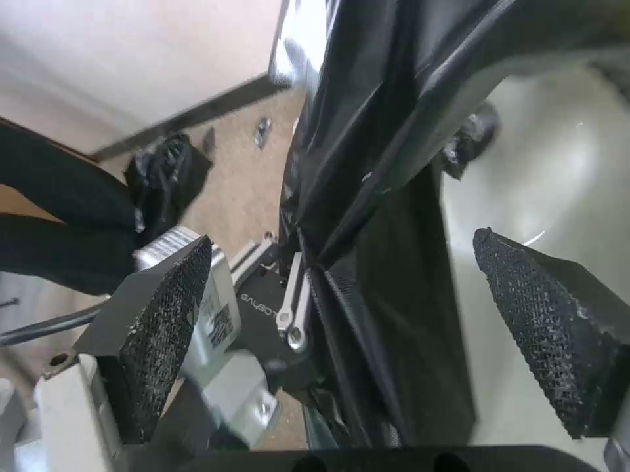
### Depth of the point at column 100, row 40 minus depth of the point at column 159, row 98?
Around -0.134 meters

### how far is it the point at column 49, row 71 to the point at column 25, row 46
Around 0.052 meters

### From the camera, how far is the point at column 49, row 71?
Around 0.540 meters

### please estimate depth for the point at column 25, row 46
Around 0.489 meters

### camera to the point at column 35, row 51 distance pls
Around 0.497 meters

